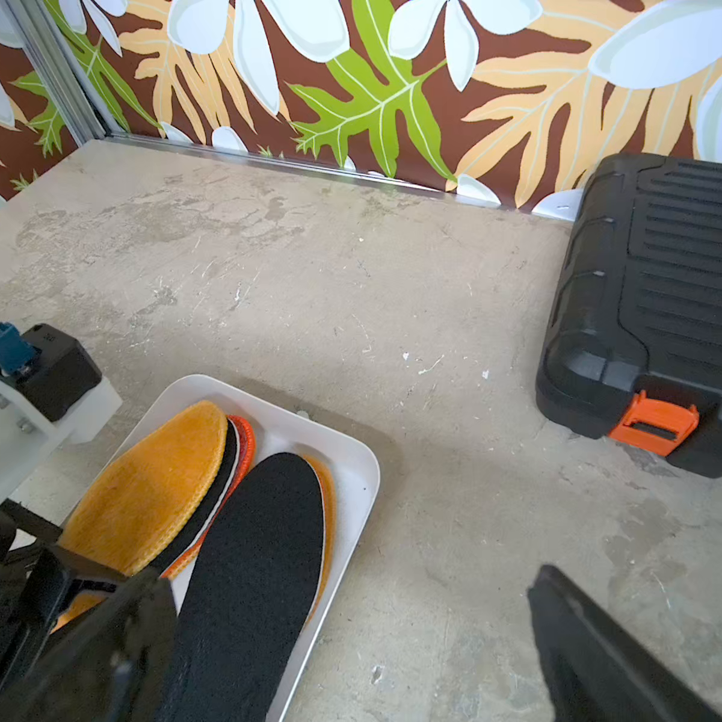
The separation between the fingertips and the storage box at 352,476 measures 0.22 m.
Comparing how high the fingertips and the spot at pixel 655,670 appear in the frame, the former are higher.
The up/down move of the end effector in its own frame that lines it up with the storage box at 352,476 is 0.13 m down.
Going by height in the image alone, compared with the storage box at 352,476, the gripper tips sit lower.
